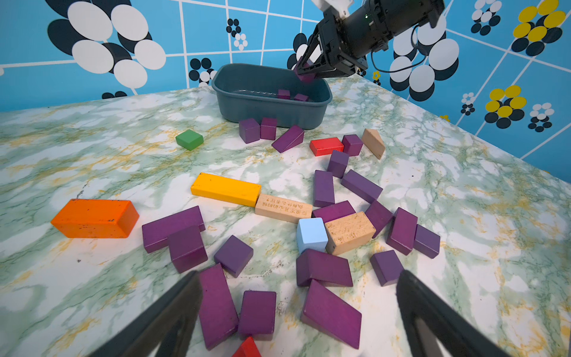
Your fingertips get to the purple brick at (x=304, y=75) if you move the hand two centimetres right, six centimetres up and thirty-three centimetres forward.
